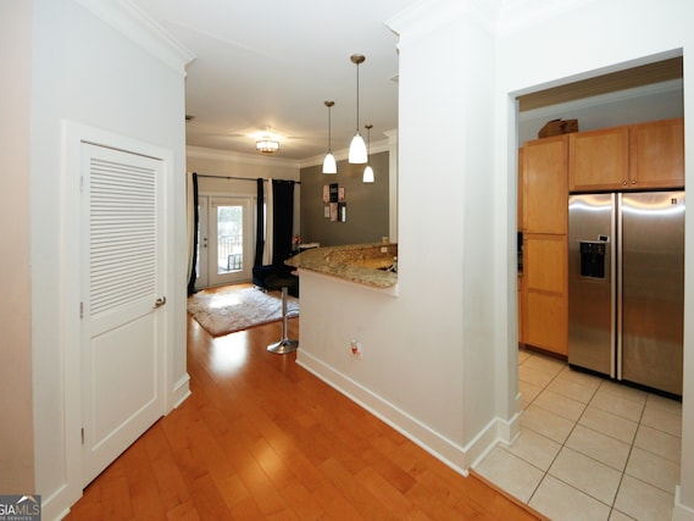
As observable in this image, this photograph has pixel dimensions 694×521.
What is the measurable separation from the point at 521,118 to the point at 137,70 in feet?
13.0

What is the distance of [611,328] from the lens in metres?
2.88

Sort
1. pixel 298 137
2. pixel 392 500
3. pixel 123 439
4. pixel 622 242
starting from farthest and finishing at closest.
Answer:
pixel 298 137
pixel 622 242
pixel 123 439
pixel 392 500

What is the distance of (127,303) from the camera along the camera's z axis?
2.14 meters

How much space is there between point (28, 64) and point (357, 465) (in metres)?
2.67

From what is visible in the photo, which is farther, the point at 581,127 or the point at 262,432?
the point at 581,127

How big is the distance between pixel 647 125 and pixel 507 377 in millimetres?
2395

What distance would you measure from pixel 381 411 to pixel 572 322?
6.84 ft

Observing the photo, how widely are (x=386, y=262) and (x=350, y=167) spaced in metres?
3.06

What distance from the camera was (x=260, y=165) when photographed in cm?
740

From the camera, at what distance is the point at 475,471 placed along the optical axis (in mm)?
1933

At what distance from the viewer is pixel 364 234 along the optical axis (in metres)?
6.35

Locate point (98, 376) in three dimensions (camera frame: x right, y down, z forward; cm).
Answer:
(-145, 68, 195)

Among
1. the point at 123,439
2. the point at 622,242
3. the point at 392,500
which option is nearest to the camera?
the point at 392,500

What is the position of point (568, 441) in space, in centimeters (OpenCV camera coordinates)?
(150, 122, 218)

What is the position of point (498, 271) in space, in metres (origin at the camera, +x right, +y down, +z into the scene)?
(1.00, 0.07, 2.15)

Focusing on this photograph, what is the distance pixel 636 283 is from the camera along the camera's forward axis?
108 inches

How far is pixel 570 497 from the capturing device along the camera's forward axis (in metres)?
1.75

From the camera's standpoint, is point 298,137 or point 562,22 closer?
point 562,22

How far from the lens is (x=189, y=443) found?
2.23 metres

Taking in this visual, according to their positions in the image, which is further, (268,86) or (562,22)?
(268,86)

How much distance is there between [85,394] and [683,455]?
3.02 m

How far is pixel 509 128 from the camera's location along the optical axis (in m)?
2.07
